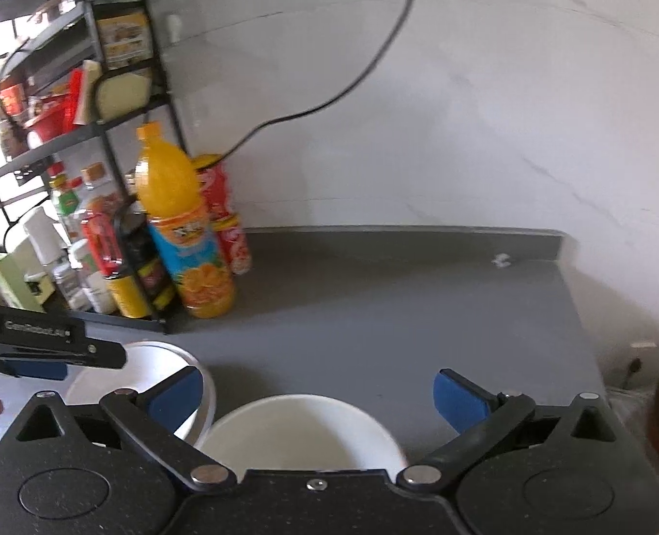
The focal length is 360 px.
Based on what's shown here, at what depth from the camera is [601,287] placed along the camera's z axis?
48.5 cm

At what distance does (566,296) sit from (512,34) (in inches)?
13.59

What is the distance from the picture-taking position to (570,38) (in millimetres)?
302

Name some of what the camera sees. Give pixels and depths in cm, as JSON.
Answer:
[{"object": "bowl", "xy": [302, 429], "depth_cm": 24.3}]

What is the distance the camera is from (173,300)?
49.8 centimetres

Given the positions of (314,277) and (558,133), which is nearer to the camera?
(558,133)

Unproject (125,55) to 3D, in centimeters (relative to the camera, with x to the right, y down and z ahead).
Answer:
(-26.5, -28.7, 36.1)

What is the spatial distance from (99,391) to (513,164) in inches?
23.93

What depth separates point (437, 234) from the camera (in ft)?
1.638

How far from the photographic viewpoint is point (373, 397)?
34.9cm

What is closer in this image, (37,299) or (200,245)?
(200,245)

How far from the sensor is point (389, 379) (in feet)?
1.195

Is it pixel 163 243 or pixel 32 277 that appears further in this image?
pixel 32 277

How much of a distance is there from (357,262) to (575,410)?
473 millimetres

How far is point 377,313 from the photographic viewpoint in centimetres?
44.8

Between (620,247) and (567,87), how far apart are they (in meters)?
0.268

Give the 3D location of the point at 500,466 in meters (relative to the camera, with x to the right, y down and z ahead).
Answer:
(0.032, 0.036, 0.054)

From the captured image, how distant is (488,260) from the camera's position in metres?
0.498
